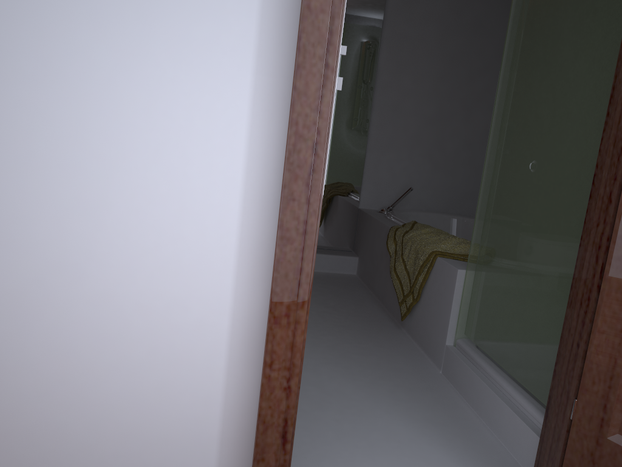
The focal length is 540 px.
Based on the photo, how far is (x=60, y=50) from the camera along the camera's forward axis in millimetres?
1038

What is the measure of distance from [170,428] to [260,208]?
539 millimetres

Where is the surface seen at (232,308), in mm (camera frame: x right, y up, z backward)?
(-173, -165, -1183)

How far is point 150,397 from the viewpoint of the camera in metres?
1.19

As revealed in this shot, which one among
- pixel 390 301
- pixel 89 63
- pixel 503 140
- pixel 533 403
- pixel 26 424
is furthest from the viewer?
pixel 390 301

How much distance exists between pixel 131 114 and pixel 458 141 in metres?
3.22

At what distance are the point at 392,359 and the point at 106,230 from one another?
1575 mm

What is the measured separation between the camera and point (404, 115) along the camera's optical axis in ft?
12.6

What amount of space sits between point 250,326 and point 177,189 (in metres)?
0.34

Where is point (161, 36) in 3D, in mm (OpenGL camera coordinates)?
(-294, 386, -1059)

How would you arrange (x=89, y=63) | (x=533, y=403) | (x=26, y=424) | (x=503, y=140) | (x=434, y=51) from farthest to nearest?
(x=434, y=51) > (x=503, y=140) > (x=533, y=403) > (x=26, y=424) > (x=89, y=63)

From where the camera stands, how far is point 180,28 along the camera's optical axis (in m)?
1.06

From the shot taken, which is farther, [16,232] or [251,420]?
[251,420]

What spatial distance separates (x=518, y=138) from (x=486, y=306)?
634mm

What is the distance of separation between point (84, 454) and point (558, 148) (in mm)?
1573

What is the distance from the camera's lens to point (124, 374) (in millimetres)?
1177

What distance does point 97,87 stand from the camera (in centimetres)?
106

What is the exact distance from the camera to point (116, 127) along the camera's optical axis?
42.5 inches

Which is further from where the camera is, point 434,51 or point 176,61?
point 434,51

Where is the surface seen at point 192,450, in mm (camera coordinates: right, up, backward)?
(-270, -495, -1232)

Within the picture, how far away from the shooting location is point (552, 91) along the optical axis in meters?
1.76

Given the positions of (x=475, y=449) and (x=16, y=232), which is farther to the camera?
(x=475, y=449)

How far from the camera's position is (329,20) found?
105 cm
